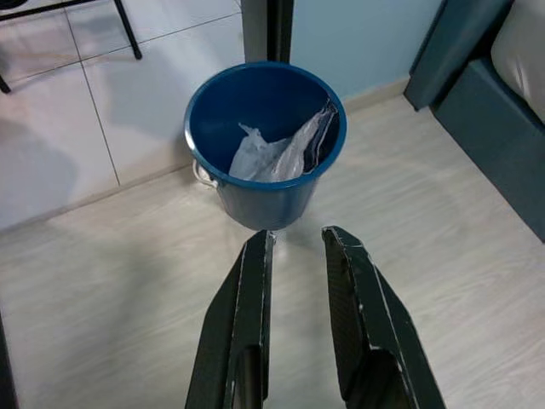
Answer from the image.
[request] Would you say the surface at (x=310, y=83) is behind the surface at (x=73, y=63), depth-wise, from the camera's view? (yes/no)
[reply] No.
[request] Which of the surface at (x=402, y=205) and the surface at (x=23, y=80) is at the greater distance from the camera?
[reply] The surface at (x=23, y=80).
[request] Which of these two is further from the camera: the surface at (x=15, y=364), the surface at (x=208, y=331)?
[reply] The surface at (x=15, y=364).
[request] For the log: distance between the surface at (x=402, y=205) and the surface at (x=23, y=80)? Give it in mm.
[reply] Approximately 1173 millimetres.
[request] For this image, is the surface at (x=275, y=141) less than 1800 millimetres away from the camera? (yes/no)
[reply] Yes.
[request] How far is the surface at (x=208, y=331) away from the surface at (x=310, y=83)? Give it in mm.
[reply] Approximately 682 millimetres.
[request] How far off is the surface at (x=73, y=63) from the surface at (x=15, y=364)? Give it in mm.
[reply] Approximately 872 millimetres.
